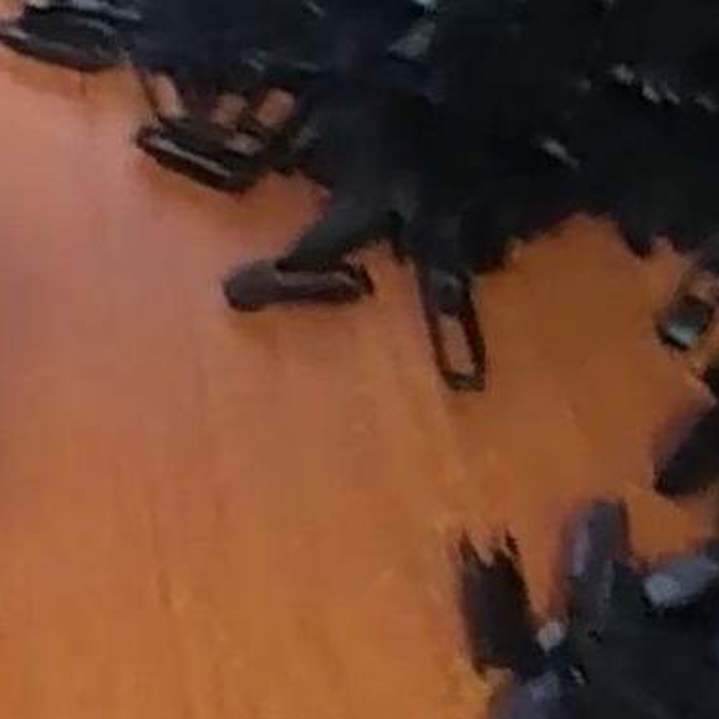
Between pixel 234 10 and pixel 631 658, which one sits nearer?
pixel 631 658

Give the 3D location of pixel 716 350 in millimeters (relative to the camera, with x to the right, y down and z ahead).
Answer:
(134, -3, 556)

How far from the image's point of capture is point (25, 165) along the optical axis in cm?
58.5

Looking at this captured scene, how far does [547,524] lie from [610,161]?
0.641ft

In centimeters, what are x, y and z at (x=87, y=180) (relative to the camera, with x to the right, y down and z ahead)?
(-11.2, -7.3, 57.9)

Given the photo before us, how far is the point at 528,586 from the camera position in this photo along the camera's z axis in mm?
455

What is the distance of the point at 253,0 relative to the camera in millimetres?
621

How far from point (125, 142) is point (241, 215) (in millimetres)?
60

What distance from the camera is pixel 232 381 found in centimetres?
51.5

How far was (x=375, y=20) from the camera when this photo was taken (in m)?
0.616

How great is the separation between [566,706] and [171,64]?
0.322 meters

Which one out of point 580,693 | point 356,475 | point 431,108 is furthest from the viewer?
point 431,108

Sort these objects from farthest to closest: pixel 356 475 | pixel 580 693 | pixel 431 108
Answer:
1. pixel 431 108
2. pixel 356 475
3. pixel 580 693

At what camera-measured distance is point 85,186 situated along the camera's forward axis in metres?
0.577

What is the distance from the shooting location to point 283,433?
49.2 cm

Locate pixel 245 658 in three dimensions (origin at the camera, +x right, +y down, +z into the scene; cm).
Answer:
(-3.5, 9.2, 43.0)

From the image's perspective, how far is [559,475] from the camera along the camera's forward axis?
49.6cm

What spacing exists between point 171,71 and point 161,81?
0.011m

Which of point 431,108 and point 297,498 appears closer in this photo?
point 297,498

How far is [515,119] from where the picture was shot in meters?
0.600

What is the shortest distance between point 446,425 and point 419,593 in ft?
0.229

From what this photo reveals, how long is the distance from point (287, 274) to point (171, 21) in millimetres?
143
